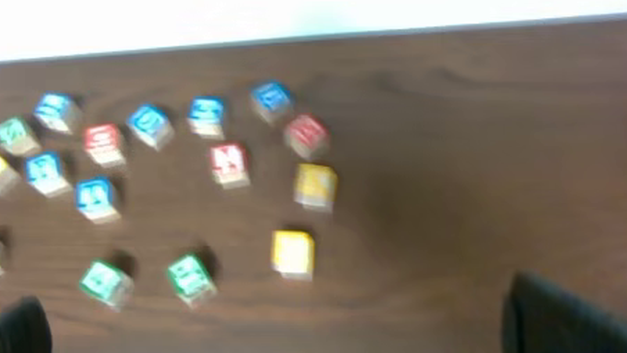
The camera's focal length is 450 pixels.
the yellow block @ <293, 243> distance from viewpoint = 0.414 metres
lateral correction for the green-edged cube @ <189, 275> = Left
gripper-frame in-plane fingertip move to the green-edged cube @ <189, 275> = Left by 0.069 metres; down by 0.193 metres
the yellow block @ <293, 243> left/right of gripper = Right
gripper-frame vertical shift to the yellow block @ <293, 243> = Down by 0.170 metres
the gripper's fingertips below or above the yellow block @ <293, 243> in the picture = Below
